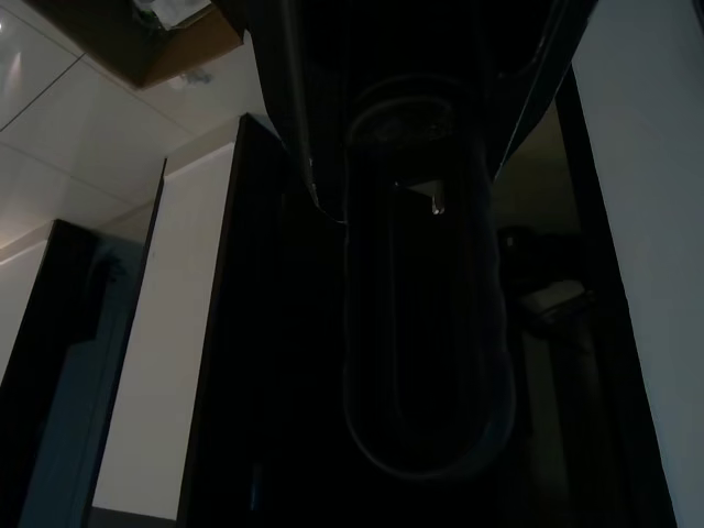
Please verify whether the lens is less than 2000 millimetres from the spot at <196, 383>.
Yes.
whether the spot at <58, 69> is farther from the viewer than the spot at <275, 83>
Yes.
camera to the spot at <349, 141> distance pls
68 millimetres.
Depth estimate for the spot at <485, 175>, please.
67 millimetres.
